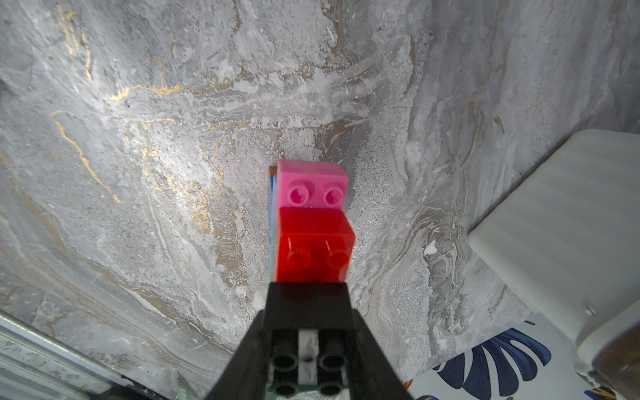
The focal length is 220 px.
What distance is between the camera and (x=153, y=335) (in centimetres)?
24.9

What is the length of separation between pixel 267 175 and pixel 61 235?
0.564 ft

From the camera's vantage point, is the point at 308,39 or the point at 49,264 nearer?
the point at 308,39

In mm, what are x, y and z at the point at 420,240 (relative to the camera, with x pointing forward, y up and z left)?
(274, -51, -135)

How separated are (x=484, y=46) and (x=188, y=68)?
237mm

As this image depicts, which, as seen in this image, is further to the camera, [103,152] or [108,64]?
[103,152]

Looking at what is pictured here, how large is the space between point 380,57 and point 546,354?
25.33 inches

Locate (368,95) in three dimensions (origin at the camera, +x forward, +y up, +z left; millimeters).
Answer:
(186, 78, -48)

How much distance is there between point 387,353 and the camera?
0.37m

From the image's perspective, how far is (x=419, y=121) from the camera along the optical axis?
20.6 cm

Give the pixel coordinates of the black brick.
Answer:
[308, 298]

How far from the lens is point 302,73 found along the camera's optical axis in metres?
0.17

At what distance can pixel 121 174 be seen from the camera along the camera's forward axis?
172mm

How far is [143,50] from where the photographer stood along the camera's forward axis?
5.65 inches

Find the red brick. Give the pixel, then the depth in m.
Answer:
[313, 239], 0.091 m

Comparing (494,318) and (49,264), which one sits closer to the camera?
(49,264)

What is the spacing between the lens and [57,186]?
166 millimetres

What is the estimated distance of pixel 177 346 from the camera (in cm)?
26.4

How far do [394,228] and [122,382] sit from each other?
14.52 inches
